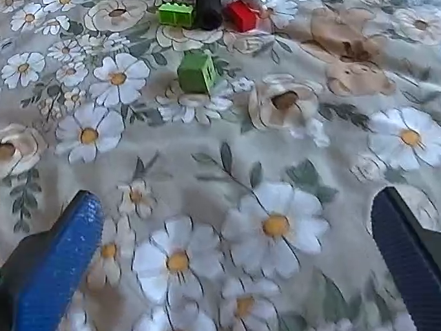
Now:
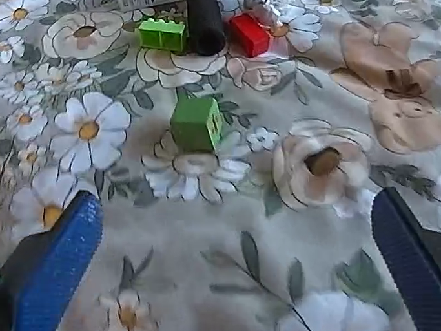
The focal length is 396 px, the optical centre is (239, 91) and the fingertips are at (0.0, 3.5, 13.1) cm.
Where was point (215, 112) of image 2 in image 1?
[209, 65]
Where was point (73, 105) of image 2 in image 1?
[107, 62]
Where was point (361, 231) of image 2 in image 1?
[308, 146]
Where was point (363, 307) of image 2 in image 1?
[302, 194]
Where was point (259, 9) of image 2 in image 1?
out of view
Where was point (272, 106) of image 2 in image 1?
[252, 63]
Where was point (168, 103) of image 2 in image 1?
[177, 61]
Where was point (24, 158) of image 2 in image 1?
[69, 98]
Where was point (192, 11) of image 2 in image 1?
out of view
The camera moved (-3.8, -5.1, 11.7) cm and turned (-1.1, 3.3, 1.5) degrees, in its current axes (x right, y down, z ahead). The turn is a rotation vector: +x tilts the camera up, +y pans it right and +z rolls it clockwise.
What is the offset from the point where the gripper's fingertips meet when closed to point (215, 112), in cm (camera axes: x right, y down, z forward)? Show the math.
Match in image 1: (209, 65)
Lens distortion: small
With the camera's turn undone = (209, 65) rotated by (1.1, -3.3, -1.5) degrees = (185, 58)
Parallax in y = 58 − 112 = -54 px
Pixels from centre = 58 − 91 = -33 px
Depth = (focal length × move down − pixels from centre × move ahead) / parallax = (396 × (-5.1) − (-33) × 11.7) / (-54) = (-2019.6 − (-386.1)) / (-54) = -1633.5 / (-54) = 30.2 cm
Right of the camera = (x − centre x) × depth / focal length = (215 − 239) × 30.2 / 396 = -1.8 cm
Down from the camera = (y − centre y) × depth / focal length = (112 − 91) × 30.2 / 396 = 1.6 cm
Offset = (right, down, depth) − fingertips = (-1.8, 1.6, 30.2) − (0.0, 3.5, 13.1) = (-1.8, -1.9, 17.1) cm
Between the fingers? no
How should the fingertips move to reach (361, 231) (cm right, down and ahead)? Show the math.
Match in image 1: (308, 146)
Lens distortion: too large to triangulate
Estimated depth ≈ 24.1 cm
Right of the camera ≈ 8.1 cm
Down from the camera ≈ 9.2 cm
Offset = (right, down, depth) − fingertips = (8.1, 9.2, 24.1) − (0.0, 3.5, 13.1) = (8.1, 5.7, 11.0) cm
Between the fingers? no
